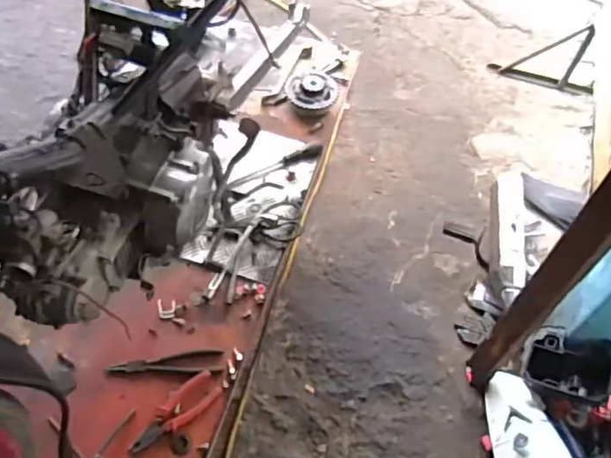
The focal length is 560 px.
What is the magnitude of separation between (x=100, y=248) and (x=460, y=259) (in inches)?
47.86

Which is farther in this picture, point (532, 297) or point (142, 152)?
point (532, 297)

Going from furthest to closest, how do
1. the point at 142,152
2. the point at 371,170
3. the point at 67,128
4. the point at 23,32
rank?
the point at 23,32 > the point at 371,170 > the point at 142,152 > the point at 67,128

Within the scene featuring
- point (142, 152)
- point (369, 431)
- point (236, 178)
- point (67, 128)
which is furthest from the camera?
point (369, 431)

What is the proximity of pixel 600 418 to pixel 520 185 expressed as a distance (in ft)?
2.30

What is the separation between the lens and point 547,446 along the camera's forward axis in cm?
132.7

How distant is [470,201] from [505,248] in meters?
0.25

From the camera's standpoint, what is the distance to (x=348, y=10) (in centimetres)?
240.3

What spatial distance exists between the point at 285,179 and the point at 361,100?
33.67 inches

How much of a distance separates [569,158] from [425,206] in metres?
0.56

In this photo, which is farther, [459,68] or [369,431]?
[459,68]

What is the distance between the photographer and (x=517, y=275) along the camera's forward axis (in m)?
1.60

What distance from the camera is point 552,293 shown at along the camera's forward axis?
1101 mm

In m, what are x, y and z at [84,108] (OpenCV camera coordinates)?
(-0.311, -0.170, 0.796)

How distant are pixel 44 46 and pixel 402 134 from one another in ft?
4.57

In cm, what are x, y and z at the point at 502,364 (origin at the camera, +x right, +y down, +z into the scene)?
(51.2, 35.2, 146.4)

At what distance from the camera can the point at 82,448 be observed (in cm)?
99.8

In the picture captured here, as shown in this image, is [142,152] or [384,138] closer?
[142,152]

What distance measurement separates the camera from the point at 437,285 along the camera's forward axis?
168.2 centimetres

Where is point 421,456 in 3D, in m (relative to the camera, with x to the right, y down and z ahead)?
(0.294, 0.579, 1.432)

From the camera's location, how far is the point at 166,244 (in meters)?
0.89

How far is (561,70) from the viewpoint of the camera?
2.20 m

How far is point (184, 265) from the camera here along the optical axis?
1.17 metres
